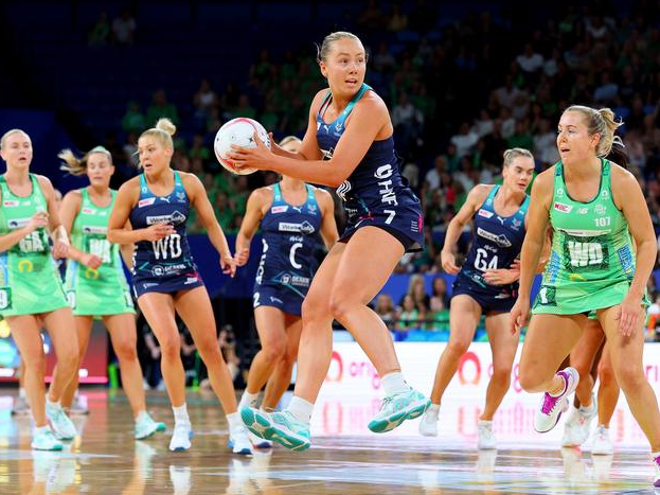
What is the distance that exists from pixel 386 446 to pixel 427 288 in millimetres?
14555

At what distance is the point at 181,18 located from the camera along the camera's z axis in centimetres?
4400

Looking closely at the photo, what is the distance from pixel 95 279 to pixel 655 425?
8.10 metres

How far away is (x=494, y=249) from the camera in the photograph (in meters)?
17.8

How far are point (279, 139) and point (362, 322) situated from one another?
84.5ft

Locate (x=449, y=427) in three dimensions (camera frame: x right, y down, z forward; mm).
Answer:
(1048, 1576, 20797)

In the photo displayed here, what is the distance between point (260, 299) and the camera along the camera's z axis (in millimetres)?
17719

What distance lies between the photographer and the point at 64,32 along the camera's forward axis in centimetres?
4334

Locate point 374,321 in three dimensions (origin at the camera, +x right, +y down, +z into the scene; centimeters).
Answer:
(22, 37, 1176)

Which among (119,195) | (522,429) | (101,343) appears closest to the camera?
(119,195)

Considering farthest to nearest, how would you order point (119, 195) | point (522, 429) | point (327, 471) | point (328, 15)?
point (328, 15) → point (522, 429) → point (119, 195) → point (327, 471)

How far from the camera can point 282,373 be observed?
685 inches

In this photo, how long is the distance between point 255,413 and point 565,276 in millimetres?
2702

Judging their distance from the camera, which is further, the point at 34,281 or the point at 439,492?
the point at 34,281

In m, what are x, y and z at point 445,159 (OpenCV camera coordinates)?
(1.75, -1.33, 36.00)

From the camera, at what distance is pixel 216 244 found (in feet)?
56.7

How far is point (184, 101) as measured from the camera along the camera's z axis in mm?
42188

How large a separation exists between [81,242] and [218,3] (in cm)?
2451

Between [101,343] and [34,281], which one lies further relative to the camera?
[101,343]

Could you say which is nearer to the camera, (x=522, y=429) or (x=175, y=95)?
(x=522, y=429)

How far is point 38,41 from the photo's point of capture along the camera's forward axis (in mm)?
42720

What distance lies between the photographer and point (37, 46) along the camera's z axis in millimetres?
42626

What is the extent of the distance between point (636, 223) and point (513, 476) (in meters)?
1.73
